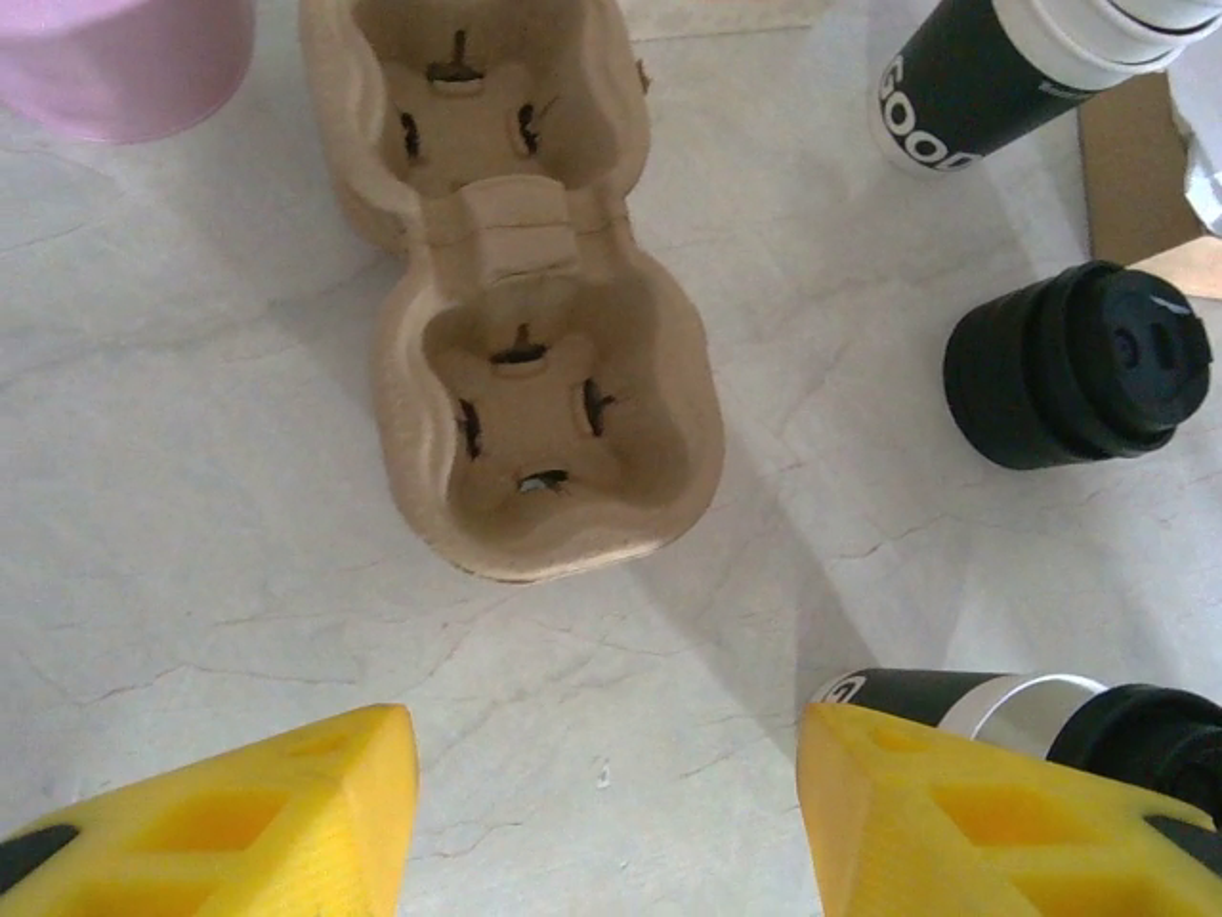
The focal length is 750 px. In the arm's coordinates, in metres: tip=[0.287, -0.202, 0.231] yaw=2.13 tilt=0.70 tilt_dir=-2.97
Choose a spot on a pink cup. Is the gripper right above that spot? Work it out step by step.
Pink cup: at (117, 71)
Where the gripper would land: (436, 649)
Error right in the image ≈ -0.118 m
Error up in the image ≈ 0.193 m
Image right, in the arm's axes = (cos(yaw), sin(yaw)) = (cos(2.13), sin(2.13)) = (-0.531, 0.848)
Image up, in the arm's axes = (-sin(yaw), cos(yaw)) = (-0.848, -0.531)
Move = error right × image right + error up × image up = -0.118 × (-0.531, 0.848) + 0.193 × (-0.848, -0.531) = (-0.101, -0.203) m
Goal = tip + move = (0.287, -0.202) + (-0.101, -0.203) = (0.186, -0.405) m
Length of the move = √((-0.101)² + (-0.203)²) = 0.227 m
Lined up (within 0.02 m)? 0.227 ≥ 0.02, so no
